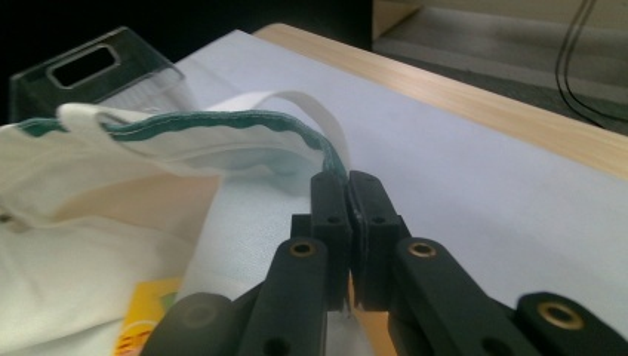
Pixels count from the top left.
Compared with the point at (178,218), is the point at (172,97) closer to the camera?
No.
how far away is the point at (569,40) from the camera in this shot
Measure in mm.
1100 millimeters.
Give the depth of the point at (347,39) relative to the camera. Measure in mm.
1204 millimeters.
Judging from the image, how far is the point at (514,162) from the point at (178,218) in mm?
257 millimeters.
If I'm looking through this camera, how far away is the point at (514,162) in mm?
245 millimeters.
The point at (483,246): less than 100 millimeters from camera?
No.
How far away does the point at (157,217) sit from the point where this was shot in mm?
237 millimeters.
